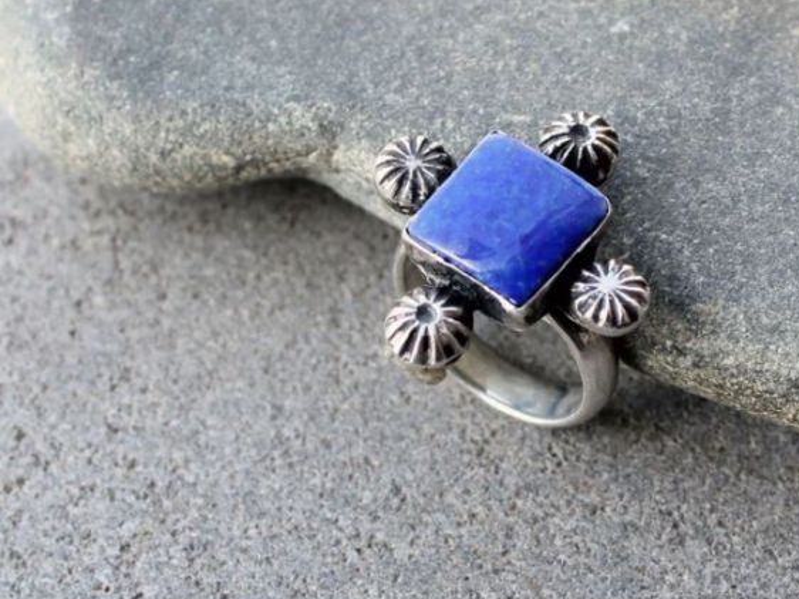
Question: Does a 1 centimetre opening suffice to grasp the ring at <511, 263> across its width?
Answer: no

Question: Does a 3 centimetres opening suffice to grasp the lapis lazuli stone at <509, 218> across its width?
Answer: yes

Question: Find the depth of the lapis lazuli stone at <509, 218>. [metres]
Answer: About 0.175 metres.

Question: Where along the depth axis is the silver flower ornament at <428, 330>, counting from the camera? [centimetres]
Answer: About 17.5 centimetres.

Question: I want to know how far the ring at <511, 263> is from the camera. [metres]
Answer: Approximately 0.174 metres.

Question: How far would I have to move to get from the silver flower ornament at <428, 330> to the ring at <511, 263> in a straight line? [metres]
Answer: Estimated: 0.009 metres.

